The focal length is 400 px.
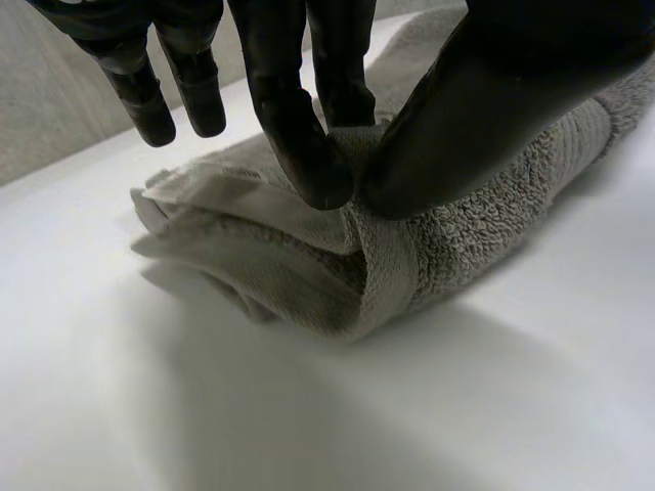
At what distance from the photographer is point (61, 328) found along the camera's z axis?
20.4 cm

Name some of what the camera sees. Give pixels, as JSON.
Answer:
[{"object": "towel", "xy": [461, 247]}]

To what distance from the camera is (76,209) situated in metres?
0.335

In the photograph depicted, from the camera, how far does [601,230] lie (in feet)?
0.652

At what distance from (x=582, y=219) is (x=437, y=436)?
5.71 inches

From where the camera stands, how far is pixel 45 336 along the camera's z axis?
202 millimetres

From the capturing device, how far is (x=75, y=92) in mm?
574

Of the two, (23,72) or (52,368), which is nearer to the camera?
(52,368)

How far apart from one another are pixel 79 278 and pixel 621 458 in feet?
0.884

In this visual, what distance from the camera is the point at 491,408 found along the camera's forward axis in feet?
0.454

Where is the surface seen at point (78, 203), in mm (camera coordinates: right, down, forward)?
(-219, -40, 349)

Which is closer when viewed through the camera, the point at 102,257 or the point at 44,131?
the point at 102,257

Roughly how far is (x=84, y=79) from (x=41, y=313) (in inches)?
19.65

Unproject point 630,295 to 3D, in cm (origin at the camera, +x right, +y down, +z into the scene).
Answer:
(12.2, 1.9, 16.1)

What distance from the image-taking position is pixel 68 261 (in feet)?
0.849

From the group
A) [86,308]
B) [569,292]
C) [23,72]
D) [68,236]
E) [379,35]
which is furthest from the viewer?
[379,35]

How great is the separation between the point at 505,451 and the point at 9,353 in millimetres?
224

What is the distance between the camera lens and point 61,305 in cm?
21.9
